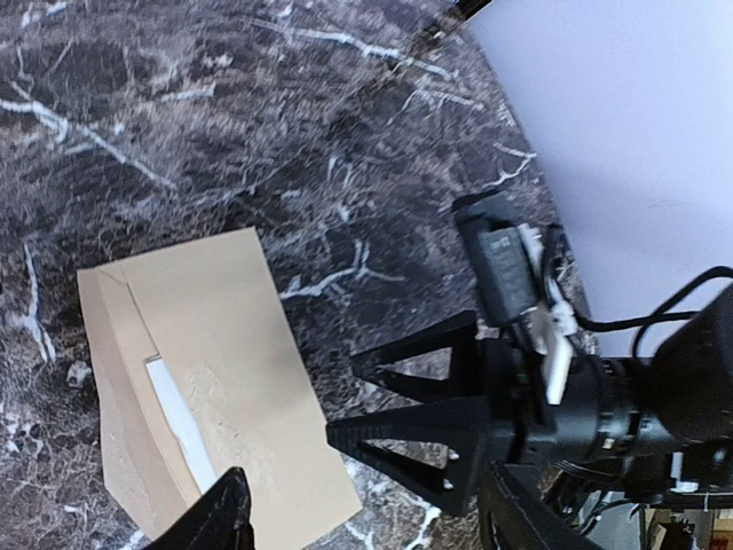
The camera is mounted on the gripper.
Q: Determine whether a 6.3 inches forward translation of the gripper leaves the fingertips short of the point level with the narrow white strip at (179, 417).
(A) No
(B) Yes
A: A
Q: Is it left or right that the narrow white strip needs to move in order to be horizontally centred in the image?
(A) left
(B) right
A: B
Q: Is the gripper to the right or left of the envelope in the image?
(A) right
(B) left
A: A
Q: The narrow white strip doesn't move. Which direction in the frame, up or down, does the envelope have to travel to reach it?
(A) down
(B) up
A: A
